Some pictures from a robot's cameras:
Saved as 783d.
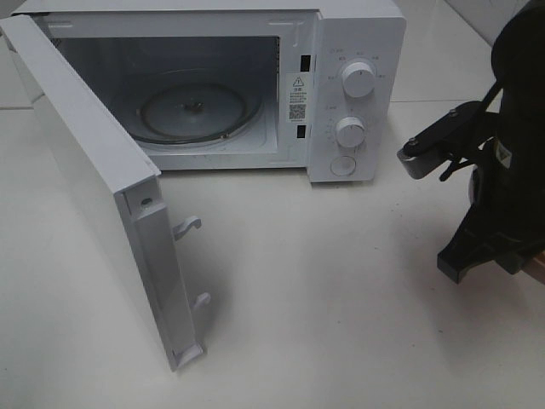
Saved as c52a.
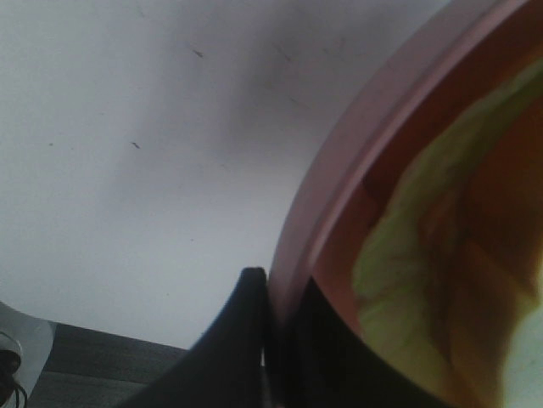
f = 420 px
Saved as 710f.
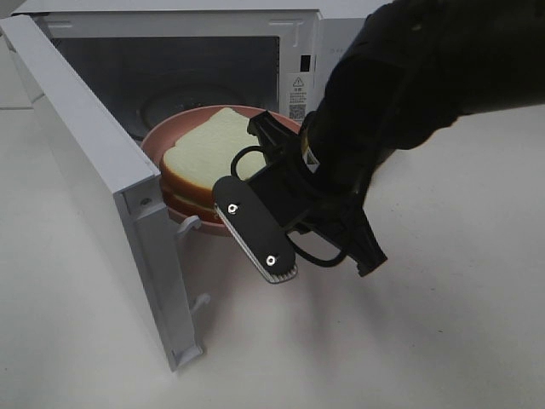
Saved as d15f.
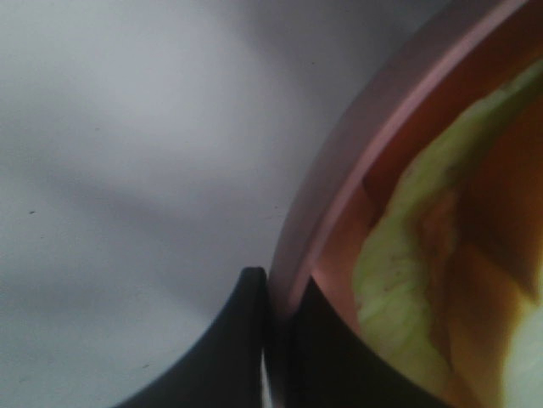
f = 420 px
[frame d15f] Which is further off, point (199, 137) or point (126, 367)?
point (126, 367)
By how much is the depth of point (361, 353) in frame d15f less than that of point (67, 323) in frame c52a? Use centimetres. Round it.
16
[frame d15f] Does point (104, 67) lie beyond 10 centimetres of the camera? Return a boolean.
True
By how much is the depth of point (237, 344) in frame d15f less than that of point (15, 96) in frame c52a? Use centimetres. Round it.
11
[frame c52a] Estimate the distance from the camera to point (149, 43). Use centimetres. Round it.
19
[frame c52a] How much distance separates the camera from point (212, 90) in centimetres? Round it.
21
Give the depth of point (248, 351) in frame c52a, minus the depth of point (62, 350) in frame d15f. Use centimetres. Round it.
-15
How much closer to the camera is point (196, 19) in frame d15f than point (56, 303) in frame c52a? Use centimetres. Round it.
4
